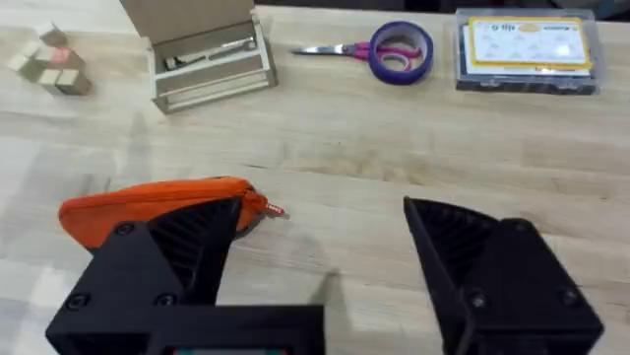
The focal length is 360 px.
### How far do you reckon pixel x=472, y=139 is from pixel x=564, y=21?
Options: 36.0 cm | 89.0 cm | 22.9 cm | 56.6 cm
22.9 cm

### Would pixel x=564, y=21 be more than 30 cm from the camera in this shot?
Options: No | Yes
Yes

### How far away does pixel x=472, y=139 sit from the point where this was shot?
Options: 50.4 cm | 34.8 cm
50.4 cm

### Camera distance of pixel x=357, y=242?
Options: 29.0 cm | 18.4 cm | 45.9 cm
45.9 cm

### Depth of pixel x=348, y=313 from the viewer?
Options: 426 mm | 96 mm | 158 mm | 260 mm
426 mm

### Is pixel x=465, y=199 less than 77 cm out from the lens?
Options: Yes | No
Yes

